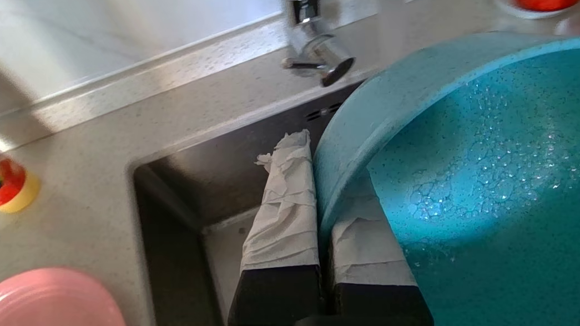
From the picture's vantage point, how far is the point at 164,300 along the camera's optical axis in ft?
1.199

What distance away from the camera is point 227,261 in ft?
1.872

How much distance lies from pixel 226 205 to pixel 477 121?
18.34 inches

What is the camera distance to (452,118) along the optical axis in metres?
0.142

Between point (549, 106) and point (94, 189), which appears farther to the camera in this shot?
point (94, 189)

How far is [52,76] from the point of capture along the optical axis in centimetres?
39.9

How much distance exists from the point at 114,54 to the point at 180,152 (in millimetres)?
136

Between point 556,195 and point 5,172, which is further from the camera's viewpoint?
point 5,172

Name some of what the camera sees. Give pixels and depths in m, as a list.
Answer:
- pink plate (32, 312): 0.331 m

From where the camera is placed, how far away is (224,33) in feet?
1.460

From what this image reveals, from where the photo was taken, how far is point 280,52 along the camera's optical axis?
48.2cm

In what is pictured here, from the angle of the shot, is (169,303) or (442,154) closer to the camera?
(442,154)

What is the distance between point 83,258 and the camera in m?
0.361

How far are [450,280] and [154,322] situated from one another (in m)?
0.279

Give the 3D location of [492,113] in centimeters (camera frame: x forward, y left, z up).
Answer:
(13.8, -7.6, 1.9)

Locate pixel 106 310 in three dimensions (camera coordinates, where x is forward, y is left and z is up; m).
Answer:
(0.312, 0.163, -0.131)

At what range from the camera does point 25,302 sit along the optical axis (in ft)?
1.097

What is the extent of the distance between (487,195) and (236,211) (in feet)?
1.569
